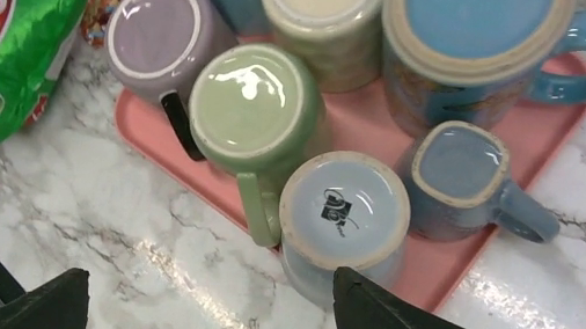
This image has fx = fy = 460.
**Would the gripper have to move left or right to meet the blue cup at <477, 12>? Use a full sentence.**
To reach the blue cup at <477, 12>, the hand has to go right.

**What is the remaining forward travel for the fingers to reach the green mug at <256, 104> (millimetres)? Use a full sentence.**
Looking down the gripper's axis, the fingertips are behind the green mug at <256, 104> by 145 millimetres.

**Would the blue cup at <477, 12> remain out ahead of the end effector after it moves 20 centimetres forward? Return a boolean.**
false

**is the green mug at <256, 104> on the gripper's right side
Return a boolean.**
true

